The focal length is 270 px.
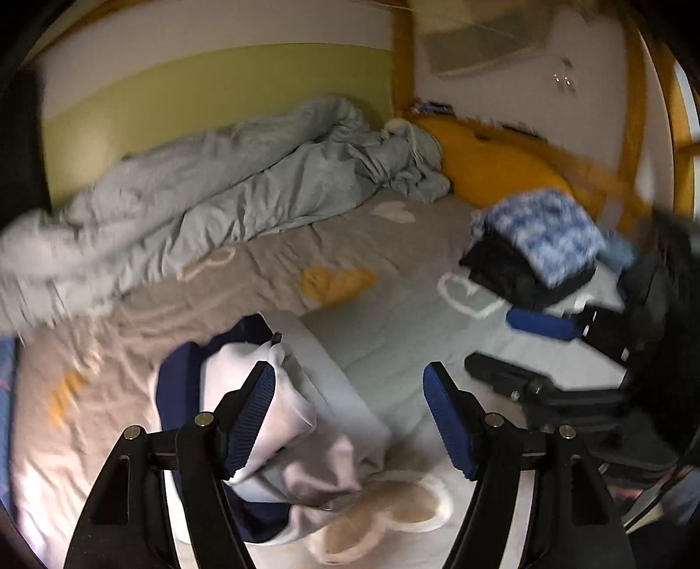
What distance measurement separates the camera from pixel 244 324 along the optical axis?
275 millimetres

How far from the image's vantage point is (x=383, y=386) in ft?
1.060

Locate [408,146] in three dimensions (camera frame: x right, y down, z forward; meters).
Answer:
(0.194, -0.487, 0.774)

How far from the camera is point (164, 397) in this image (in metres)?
0.188

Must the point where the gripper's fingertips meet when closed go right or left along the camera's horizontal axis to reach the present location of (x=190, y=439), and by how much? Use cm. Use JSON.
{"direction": "left", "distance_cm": 4.8}

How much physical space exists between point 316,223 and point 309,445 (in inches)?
21.27

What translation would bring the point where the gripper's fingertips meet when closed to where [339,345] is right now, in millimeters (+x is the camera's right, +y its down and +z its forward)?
(-14, 35, 244)

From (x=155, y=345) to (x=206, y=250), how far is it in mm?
246

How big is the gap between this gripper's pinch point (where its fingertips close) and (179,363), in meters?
0.168

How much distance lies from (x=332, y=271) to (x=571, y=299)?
0.491 meters

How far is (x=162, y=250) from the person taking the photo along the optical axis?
47.7 cm

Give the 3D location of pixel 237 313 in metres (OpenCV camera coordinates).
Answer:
(-0.188, 0.030, 0.426)

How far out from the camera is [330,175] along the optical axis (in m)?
0.638

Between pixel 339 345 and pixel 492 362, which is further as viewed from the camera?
pixel 339 345

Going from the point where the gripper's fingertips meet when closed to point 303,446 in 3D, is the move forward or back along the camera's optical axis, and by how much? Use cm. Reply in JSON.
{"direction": "forward", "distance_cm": 6.7}

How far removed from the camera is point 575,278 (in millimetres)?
392

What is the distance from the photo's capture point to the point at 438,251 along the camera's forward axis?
549mm

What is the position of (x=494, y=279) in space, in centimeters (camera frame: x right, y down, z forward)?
(24.9, -2.7, 41.7)

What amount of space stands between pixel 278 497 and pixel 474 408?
0.176 metres

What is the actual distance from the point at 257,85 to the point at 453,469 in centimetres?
111.5

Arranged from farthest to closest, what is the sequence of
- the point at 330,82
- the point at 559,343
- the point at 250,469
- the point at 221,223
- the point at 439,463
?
the point at 330,82, the point at 221,223, the point at 559,343, the point at 439,463, the point at 250,469

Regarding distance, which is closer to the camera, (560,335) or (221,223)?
(560,335)

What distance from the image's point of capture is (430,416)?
11.29 inches

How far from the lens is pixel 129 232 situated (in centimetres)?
41.1

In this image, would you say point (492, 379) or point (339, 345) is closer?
point (492, 379)

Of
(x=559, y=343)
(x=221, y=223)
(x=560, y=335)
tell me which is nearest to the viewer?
(x=560, y=335)

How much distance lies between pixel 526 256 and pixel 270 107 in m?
0.928
